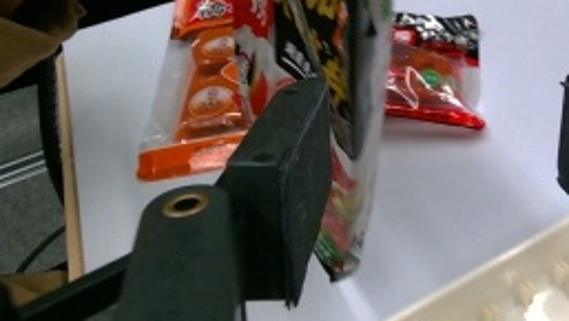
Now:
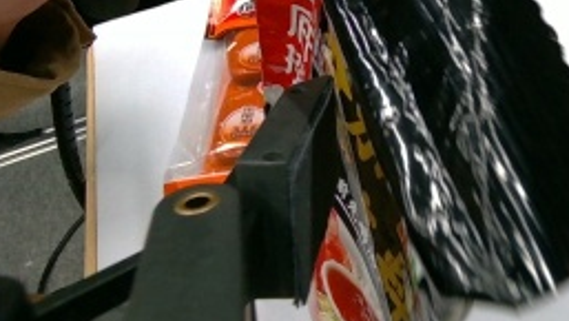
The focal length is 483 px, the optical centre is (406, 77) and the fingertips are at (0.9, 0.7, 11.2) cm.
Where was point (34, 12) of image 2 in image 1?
out of view
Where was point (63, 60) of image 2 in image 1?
[60, 28]
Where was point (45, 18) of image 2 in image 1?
out of view
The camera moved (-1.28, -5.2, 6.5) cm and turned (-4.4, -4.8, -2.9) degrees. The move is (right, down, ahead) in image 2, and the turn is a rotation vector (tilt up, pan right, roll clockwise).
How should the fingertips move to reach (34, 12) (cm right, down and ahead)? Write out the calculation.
In image 1: out of view, so can't triangulate
Estimated depth ≈ 24.3 cm
Right of the camera ≈ -18.9 cm
Down from the camera ≈ -3.3 cm
From the fingertips = (right, down, depth) − fingertips = (-18.9, -3.3, 24.3) − (0.9, 0.7, 11.2) = (-19.8, -4.0, 13.1) cm
Would the fingertips close on that exact spot? no
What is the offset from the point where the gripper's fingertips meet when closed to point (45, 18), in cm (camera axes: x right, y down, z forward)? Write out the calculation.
In image 1: out of view, so can't triangulate
Estimated depth ≈ 24.7 cm
Right of the camera ≈ -18.7 cm
Down from the camera ≈ -3.0 cm
From the fingertips = (right, down, depth) − fingertips = (-18.7, -3.0, 24.7) − (0.9, 0.7, 11.2) = (-19.6, -3.7, 13.5) cm
Would the fingertips close on that exact spot? no
